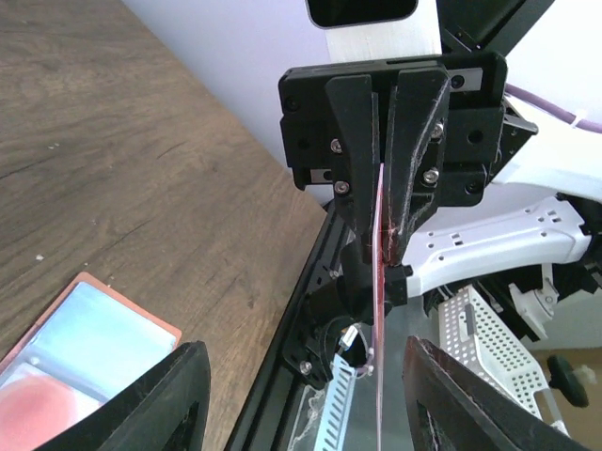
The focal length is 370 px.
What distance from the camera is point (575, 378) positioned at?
240.9 centimetres

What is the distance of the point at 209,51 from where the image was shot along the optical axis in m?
0.673

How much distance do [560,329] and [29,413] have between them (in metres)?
2.786

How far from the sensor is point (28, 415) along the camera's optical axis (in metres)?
0.239

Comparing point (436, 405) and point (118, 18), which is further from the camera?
point (118, 18)

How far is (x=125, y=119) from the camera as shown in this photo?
46.2cm

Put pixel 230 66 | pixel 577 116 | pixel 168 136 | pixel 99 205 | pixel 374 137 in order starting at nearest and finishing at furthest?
pixel 374 137 → pixel 577 116 → pixel 99 205 → pixel 168 136 → pixel 230 66

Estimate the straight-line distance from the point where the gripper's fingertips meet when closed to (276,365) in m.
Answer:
0.342

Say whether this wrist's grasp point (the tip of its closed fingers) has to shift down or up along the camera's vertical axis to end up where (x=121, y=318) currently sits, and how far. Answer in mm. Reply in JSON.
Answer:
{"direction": "down", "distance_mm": 43}

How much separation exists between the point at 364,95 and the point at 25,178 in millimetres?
334

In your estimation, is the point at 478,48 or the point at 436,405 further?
the point at 478,48

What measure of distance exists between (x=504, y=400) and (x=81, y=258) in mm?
353

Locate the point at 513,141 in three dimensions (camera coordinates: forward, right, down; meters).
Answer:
(0.259, 0.148, -0.062)

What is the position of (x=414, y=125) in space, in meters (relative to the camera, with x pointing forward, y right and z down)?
(0.130, 0.039, -0.037)

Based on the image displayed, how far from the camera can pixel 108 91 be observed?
46.9 centimetres

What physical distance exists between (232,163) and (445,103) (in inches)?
18.58

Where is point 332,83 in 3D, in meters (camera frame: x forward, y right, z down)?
(0.150, 0.011, -0.060)

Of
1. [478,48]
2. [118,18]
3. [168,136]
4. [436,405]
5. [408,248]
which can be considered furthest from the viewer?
[118,18]

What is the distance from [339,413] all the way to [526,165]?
335 millimetres

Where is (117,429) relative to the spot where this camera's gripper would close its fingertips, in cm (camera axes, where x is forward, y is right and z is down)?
(-4.1, -2.9, -0.5)

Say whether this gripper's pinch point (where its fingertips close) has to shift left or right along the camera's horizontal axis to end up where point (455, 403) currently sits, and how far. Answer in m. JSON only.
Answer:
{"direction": "right", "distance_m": 0.027}

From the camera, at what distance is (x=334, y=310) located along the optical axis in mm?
452

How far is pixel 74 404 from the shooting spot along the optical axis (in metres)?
0.259

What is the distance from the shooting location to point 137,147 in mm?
452

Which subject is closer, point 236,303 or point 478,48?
point 478,48

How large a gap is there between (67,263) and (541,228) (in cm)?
46.2

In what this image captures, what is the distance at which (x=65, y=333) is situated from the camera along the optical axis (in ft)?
0.918
